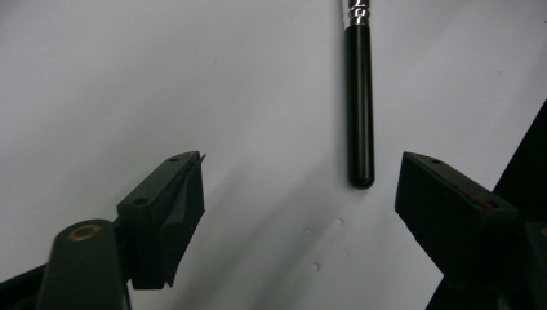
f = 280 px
Can u tell how long the brush handle is
In m, please.
About 0.075 meters.
need width of the brush handle
In m, please.
About 0.011 meters.
